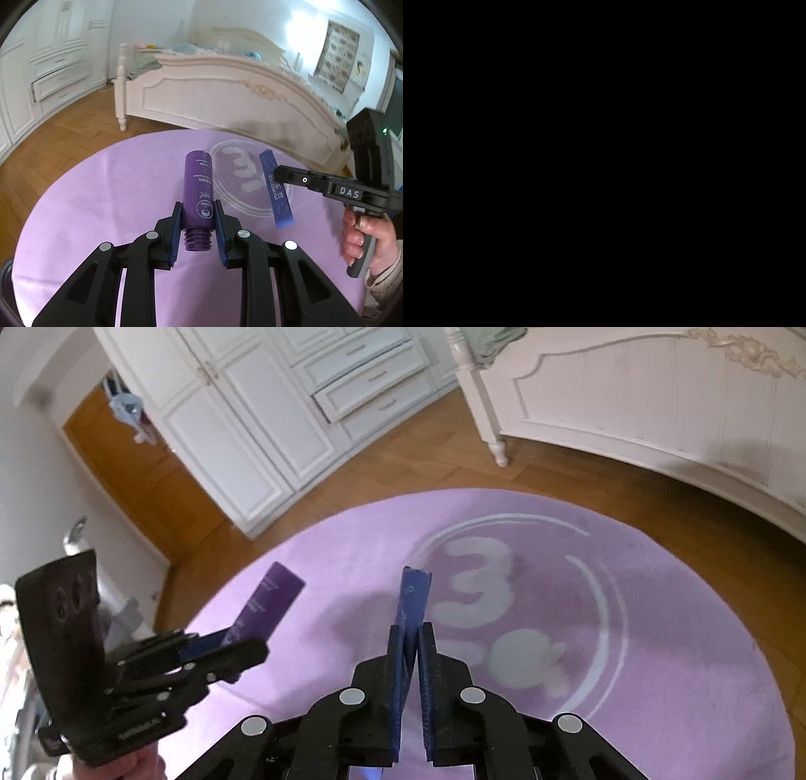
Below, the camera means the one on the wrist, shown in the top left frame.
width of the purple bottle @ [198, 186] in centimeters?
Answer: 2.4 cm.
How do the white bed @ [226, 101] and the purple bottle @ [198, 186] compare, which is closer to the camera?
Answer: The purple bottle.
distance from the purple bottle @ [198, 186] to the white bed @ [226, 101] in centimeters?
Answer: 92.0 cm.
